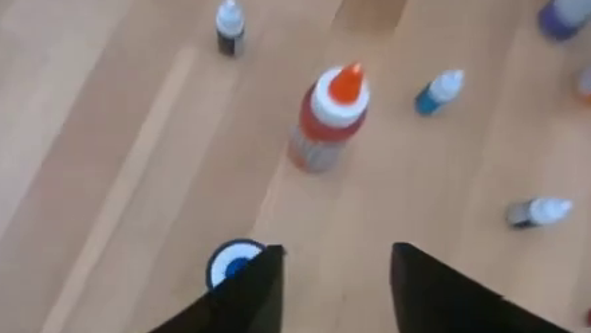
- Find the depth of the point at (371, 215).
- ~11.7 in
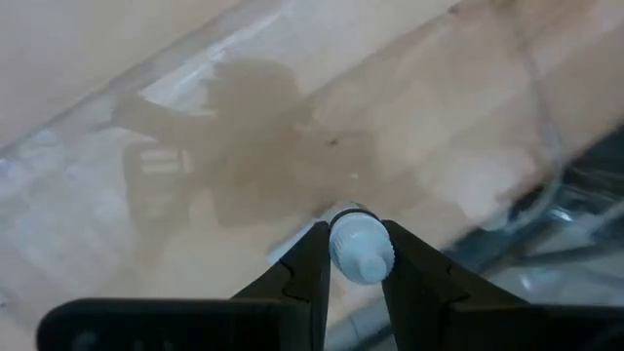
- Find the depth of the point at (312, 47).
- ~4.5 in
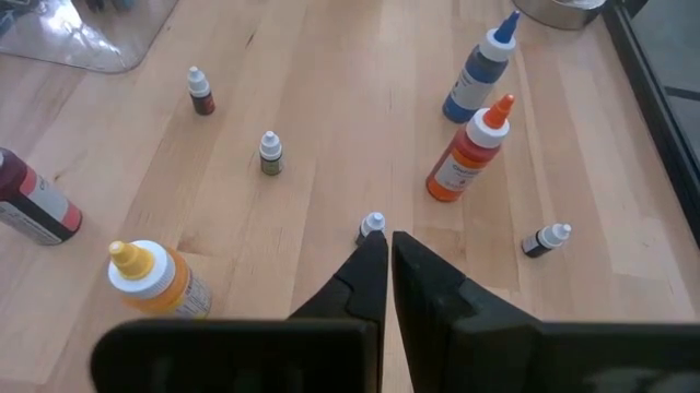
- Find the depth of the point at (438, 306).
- ~2.6 in
